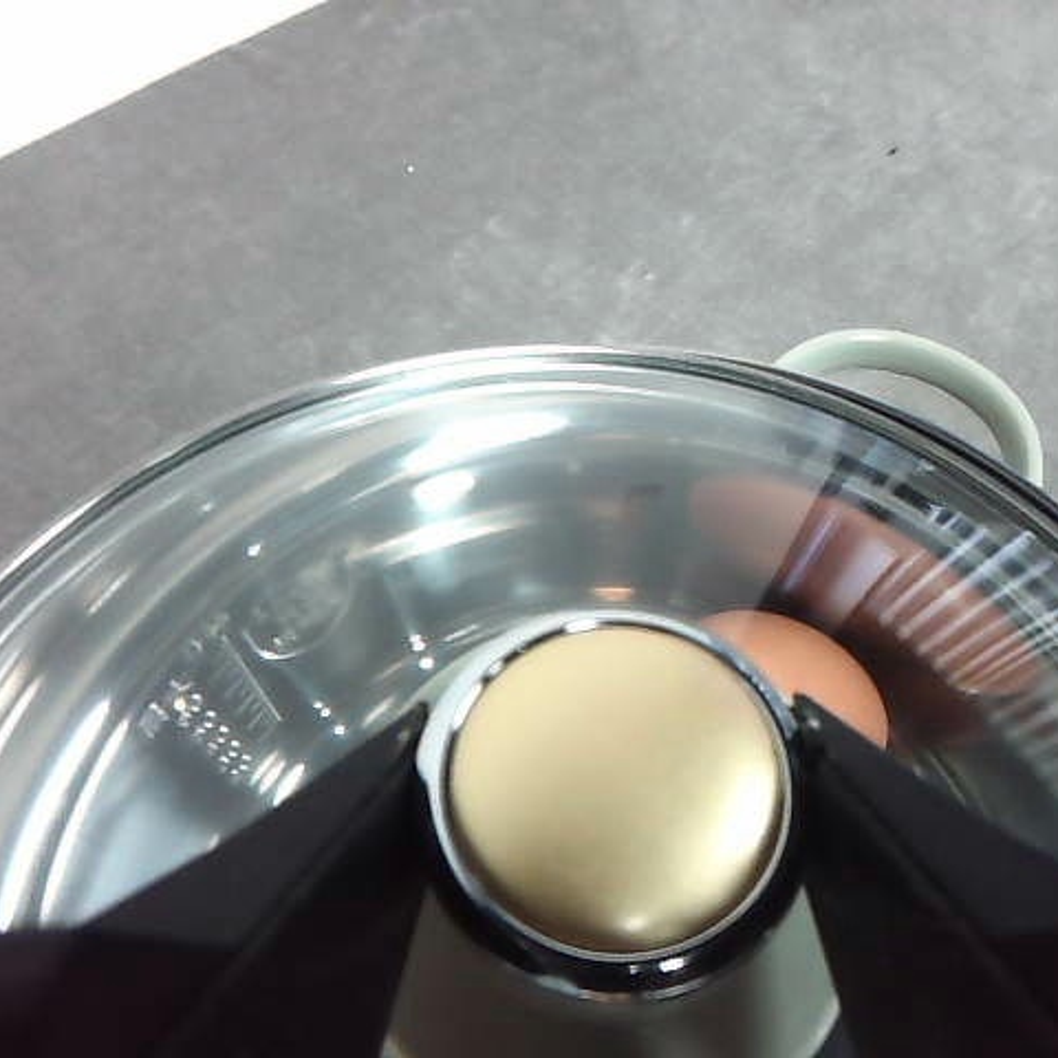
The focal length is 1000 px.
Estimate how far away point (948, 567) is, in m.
0.213
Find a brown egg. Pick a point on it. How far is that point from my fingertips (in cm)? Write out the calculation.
Where the fingertips would meet: pixel (610, 733), depth ≈ 13.3 cm
Brown egg: pixel (825, 668), depth ≈ 23.3 cm
Forward = object depth − fingertip depth = 23.3 − 13.3 = 10.0 cm
Right of the fingertips ≈ 5.0 cm
Down from the fingertips ≈ 0.5 cm
Straight-line distance = √(forward² + right² + down²) = √(10.0² + 5.0² + 0.5²) = 11.2 cm
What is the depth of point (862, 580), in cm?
22.5
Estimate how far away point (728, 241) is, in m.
0.441
